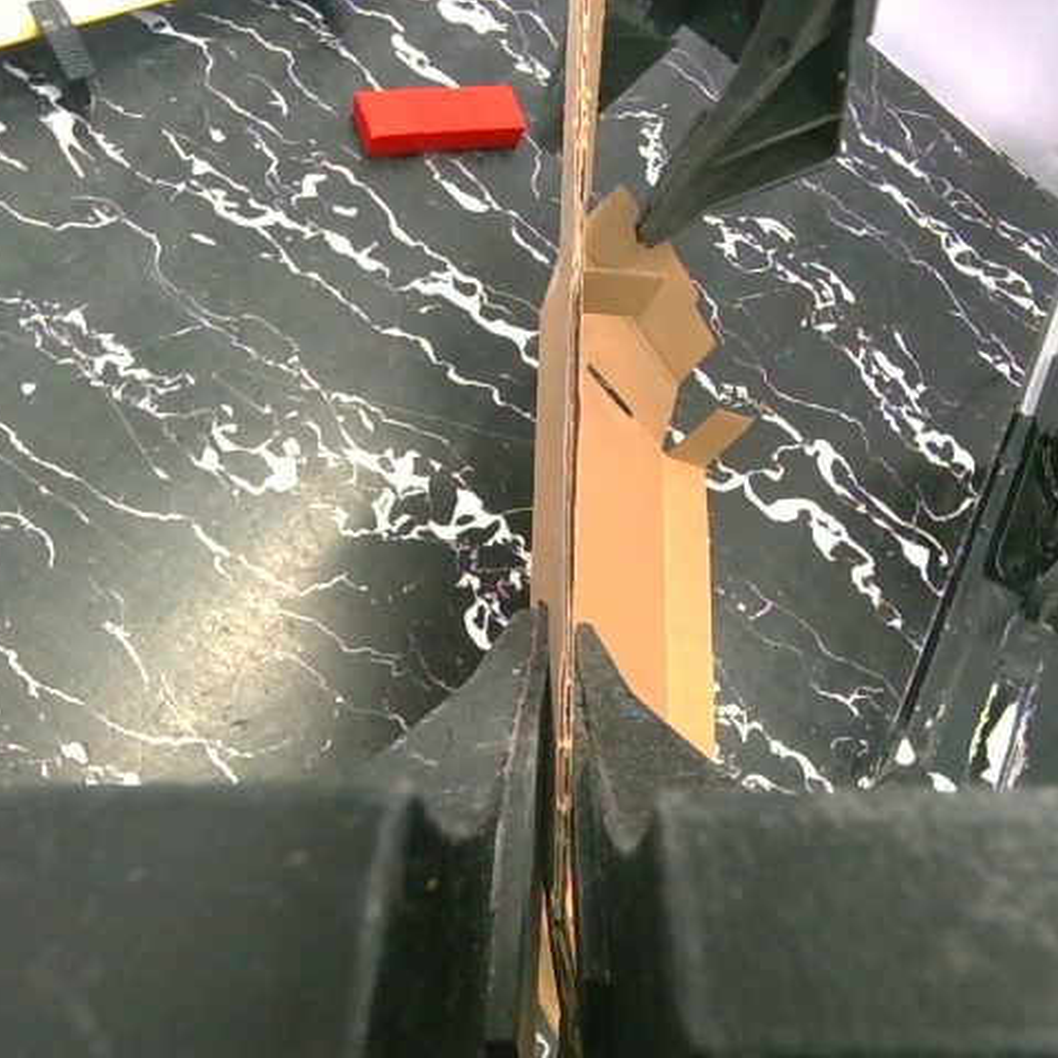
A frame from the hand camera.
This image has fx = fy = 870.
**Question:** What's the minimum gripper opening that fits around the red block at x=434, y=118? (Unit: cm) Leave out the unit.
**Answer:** 3.2

